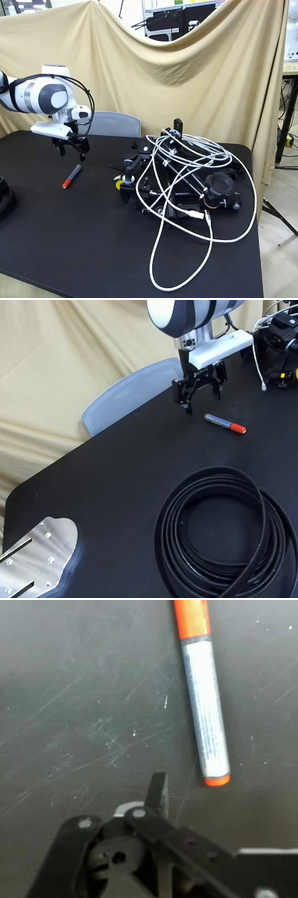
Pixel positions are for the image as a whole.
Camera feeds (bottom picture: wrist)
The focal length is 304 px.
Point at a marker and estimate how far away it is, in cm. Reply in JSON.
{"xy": [205, 703], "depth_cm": 18.9}
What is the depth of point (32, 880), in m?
0.22
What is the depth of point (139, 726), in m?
0.20
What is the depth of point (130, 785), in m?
0.21
